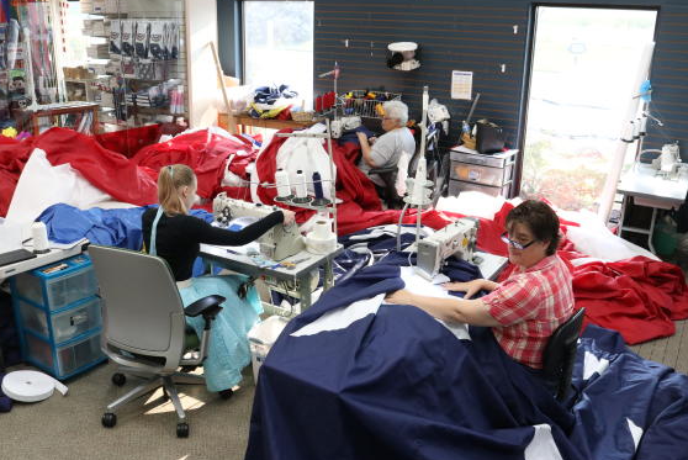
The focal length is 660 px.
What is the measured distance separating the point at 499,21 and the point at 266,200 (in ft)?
8.12

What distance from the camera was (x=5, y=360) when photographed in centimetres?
333

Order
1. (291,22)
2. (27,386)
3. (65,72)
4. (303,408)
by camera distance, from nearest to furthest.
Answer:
(303,408)
(27,386)
(65,72)
(291,22)

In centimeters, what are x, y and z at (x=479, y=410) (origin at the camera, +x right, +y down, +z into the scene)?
(43, 57, 212)

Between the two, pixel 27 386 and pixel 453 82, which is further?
pixel 453 82

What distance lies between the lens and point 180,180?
284cm

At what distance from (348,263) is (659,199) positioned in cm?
215

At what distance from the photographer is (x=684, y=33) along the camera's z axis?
15.9 ft

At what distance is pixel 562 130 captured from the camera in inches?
225

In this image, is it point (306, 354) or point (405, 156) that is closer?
point (306, 354)

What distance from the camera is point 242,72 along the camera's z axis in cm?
726

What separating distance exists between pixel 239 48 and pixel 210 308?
500 cm

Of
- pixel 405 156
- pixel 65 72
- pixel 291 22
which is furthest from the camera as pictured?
pixel 291 22

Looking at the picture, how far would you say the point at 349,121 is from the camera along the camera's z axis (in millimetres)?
5709

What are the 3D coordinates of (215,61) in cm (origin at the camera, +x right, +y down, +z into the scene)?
(-136, -178, 694)

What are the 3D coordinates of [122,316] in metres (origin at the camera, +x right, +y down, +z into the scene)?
(-0.93, 0.36, 2.78)

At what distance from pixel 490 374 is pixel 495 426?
0.17 meters

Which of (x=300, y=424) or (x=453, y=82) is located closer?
(x=300, y=424)

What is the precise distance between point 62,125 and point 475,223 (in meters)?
4.32

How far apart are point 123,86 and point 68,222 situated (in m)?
2.99

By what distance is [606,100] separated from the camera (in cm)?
549

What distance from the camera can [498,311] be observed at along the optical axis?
222 centimetres

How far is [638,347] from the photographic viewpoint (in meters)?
3.72
